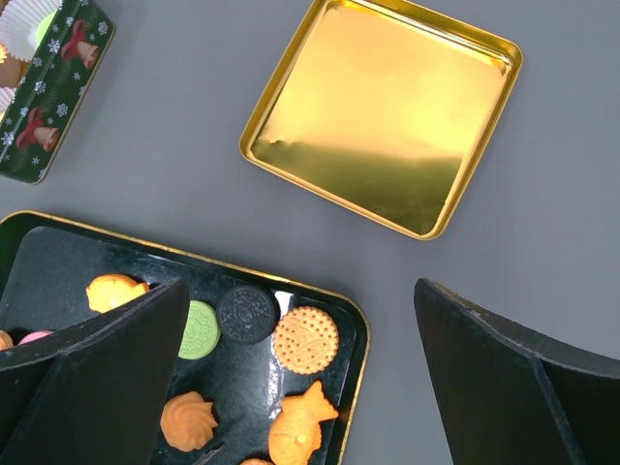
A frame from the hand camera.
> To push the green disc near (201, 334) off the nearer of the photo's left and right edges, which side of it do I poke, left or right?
right
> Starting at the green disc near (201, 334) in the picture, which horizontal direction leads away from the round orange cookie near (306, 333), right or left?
left
